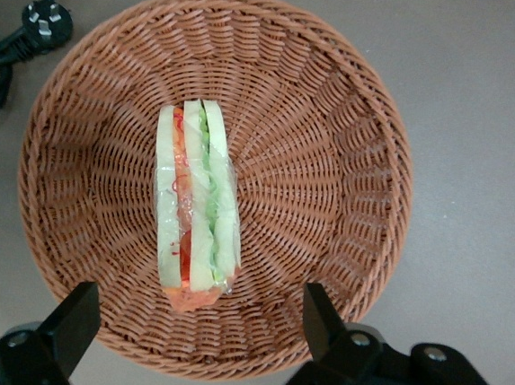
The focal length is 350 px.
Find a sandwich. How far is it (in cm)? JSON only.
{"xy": [196, 202], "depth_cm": 21.6}
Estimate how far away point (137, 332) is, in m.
0.284
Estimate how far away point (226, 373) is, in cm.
27.2
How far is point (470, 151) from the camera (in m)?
0.299
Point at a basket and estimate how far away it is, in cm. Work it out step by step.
Location: (326, 110)
Endpoints: (26, 136), (405, 234)
Size in pixels = √((405 - 26)² + (234 - 136)²) = 391 px
True size ≈ 28.9 cm
Distance = focal length × true size / size in pixels = 350 × 28.9 / 391 = 25.9 cm
